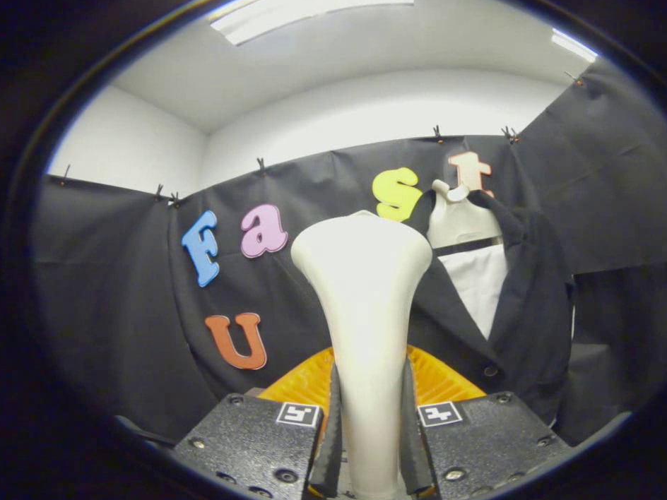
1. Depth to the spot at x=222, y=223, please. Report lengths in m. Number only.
0.904
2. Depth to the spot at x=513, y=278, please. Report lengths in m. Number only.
0.263
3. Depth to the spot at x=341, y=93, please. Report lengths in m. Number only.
1.106
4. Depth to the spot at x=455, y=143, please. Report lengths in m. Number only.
0.824
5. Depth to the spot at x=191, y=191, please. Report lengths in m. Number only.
1.444
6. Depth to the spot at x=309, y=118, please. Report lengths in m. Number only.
1.138
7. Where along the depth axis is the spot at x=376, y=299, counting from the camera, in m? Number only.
0.117
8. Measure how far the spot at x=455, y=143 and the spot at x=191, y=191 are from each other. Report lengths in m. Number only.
1.768
